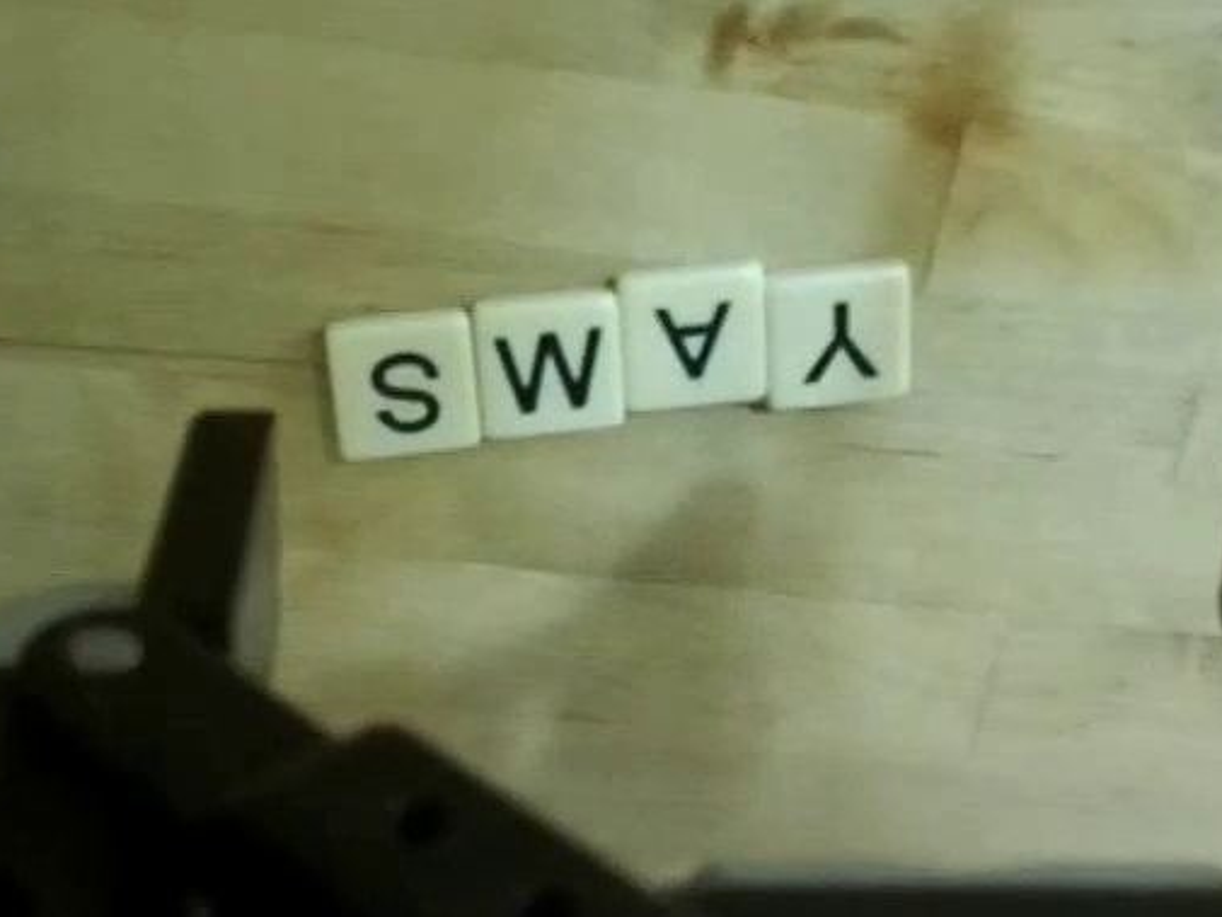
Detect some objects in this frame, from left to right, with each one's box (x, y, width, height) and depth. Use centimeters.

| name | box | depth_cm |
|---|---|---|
| white letter tile | [324, 307, 158, 155] | 22.9 |
| white letter tile | [472, 288, 155, 152] | 22.8 |
| white letter tile | [617, 261, 150, 153] | 22.8 |
| white letter tile | [767, 261, 145, 148] | 22.9 |

